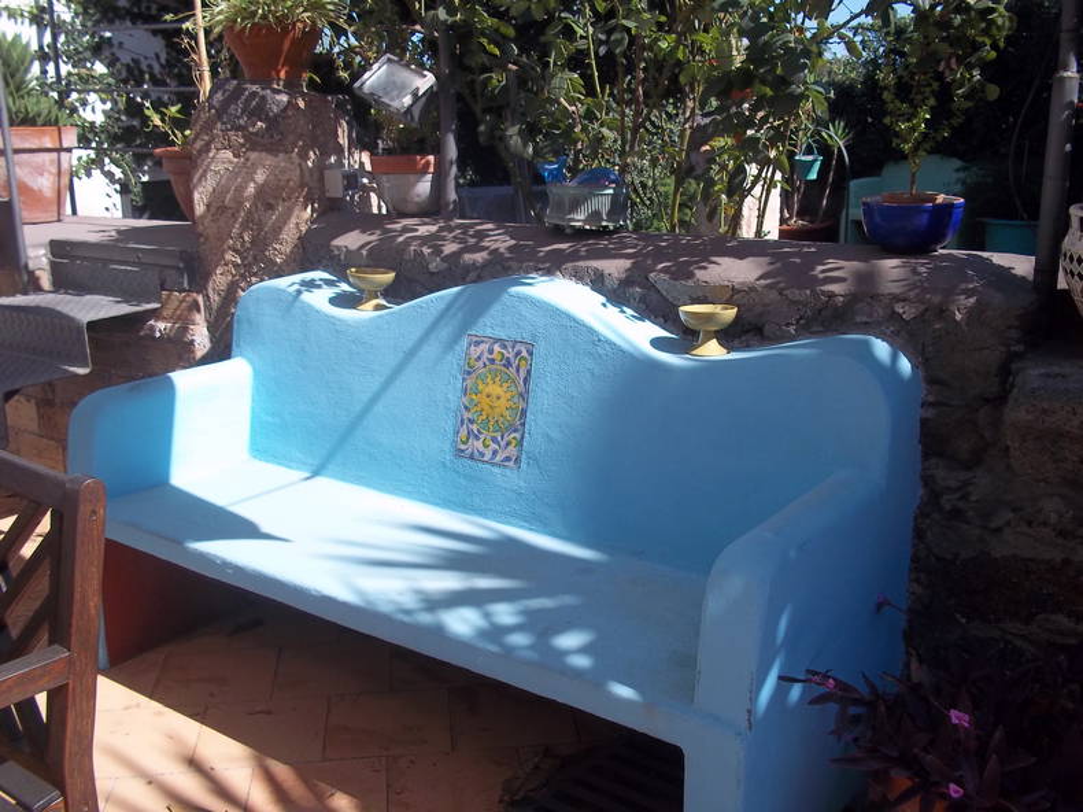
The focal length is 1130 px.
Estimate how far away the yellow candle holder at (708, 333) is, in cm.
252.0
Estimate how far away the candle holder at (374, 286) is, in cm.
307.0
